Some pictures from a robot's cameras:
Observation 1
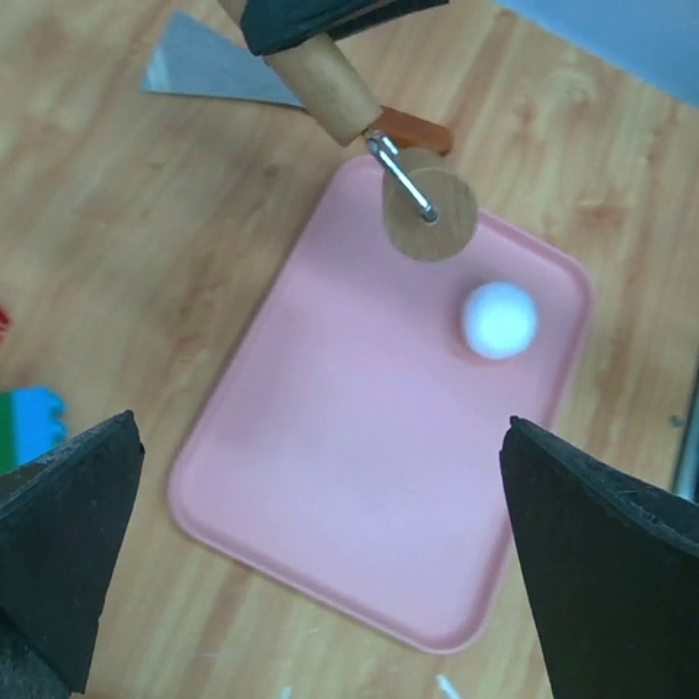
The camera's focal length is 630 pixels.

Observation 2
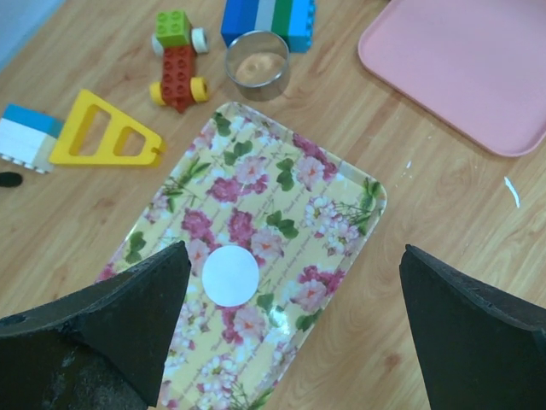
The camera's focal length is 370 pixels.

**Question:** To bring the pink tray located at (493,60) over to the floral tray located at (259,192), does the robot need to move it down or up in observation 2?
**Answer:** Down

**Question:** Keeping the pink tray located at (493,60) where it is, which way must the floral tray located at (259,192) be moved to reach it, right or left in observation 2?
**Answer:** Right

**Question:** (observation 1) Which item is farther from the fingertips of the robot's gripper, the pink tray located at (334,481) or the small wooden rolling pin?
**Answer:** The pink tray

